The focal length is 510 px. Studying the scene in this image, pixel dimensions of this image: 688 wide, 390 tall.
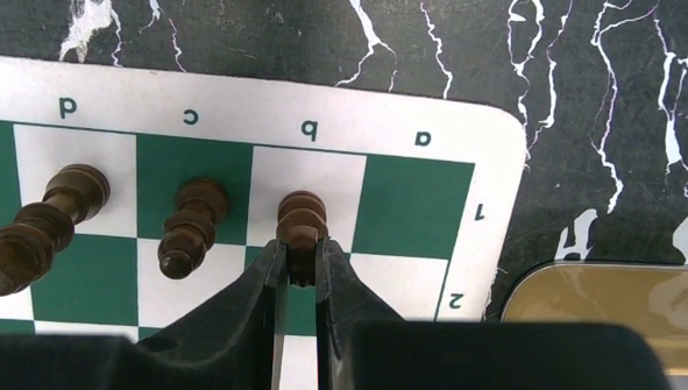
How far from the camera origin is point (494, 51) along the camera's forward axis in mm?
160

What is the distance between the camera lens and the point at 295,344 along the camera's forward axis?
7.60 inches

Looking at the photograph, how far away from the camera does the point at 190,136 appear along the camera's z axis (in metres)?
0.159

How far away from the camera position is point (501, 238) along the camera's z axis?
185 mm

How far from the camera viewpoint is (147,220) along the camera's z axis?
16.8 centimetres

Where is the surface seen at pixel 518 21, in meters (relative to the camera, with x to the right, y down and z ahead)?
(0.054, -0.054, 0.157)

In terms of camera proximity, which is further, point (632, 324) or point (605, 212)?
point (605, 212)

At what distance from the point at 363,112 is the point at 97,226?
0.318ft

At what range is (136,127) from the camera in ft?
0.511

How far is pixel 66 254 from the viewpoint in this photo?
16.9 centimetres

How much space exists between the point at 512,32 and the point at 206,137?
10.2 centimetres

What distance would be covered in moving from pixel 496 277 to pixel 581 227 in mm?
36

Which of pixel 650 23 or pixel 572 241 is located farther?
pixel 572 241

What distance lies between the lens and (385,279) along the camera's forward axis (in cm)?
18.7

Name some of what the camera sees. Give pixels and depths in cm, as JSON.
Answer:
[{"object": "gold tray", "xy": [647, 303], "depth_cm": 17.4}]

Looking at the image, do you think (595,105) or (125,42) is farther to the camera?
(595,105)

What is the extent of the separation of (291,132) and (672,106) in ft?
0.423

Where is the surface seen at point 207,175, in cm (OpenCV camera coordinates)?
(-4.5, -0.6, 16.4)
